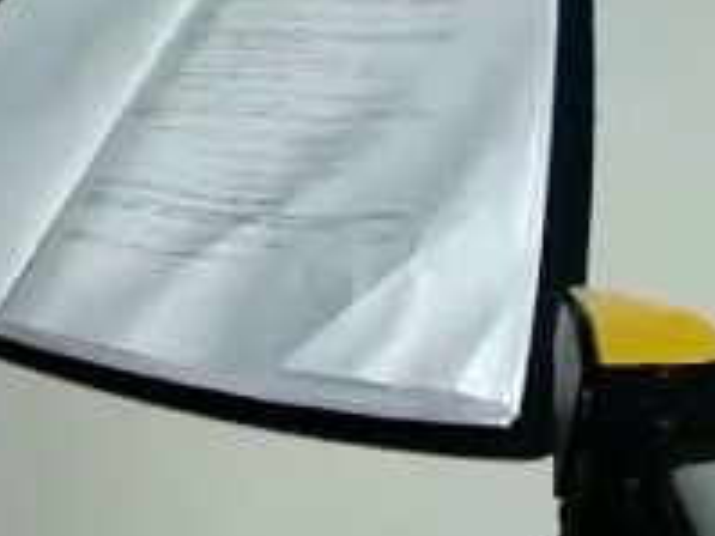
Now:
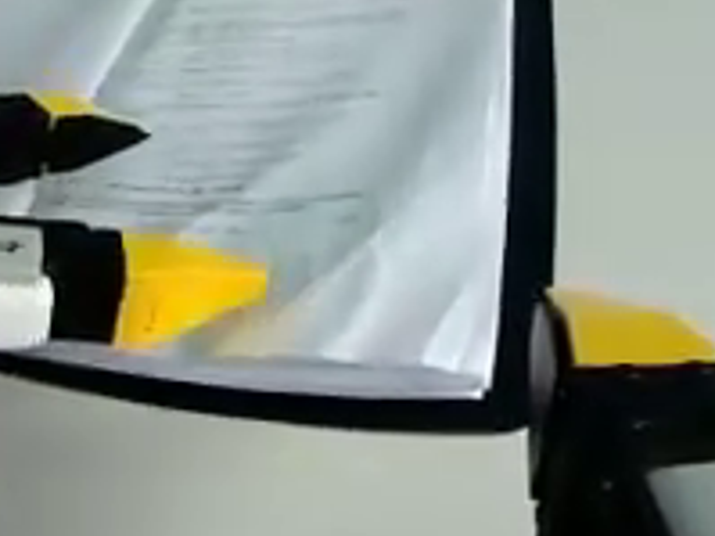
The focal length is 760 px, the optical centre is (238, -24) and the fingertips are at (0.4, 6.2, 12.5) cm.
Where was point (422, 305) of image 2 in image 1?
[459, 332]
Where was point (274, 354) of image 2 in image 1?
[309, 370]
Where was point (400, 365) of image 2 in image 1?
[434, 390]
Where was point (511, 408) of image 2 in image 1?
[538, 432]
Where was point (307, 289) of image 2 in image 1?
[345, 308]
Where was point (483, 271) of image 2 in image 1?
[518, 300]
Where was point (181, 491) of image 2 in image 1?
[201, 493]
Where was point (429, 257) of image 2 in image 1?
[467, 283]
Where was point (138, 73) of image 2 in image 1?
[178, 76]
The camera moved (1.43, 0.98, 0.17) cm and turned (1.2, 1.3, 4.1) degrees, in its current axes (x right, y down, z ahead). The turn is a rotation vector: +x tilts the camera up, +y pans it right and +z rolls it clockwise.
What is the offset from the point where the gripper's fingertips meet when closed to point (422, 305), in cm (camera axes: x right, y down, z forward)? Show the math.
Same point in image 1: (459, 332)
Lens distortion: too large to triangulate
Depth by eye ≈ 18.7 cm
Right of the camera ≈ 5.0 cm
Down from the camera ≈ 8.9 cm
Offset = (right, down, depth) - fingertips = (5.0, 8.9, 18.7) - (0.4, 6.2, 12.5) = (4.6, 2.7, 6.2) cm
Is that point where the fingertips would close? no
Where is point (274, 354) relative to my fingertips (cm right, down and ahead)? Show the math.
Same point in image 1: (309, 370)
Lens distortion: too large to triangulate
Depth by eye ≈ 19.3 cm
Right of the camera ≈ 1.0 cm
Down from the camera ≈ 10.5 cm
Offset = (right, down, depth) - fingertips = (1.0, 10.5, 19.3) - (0.4, 6.2, 12.5) = (0.6, 4.3, 6.8) cm
Is that point where the fingertips would close? no
